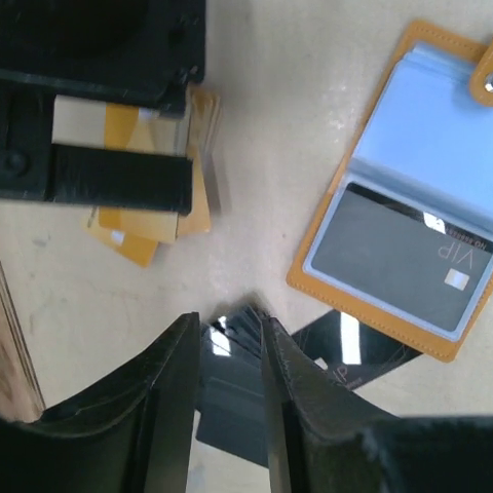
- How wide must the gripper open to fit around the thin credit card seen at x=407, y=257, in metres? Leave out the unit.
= 0.05
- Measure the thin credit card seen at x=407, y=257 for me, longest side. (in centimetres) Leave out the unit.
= 9
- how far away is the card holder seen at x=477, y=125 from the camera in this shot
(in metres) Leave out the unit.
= 0.22
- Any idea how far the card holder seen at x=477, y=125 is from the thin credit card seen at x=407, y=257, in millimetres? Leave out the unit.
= 76
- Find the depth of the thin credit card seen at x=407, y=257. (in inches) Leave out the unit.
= 10
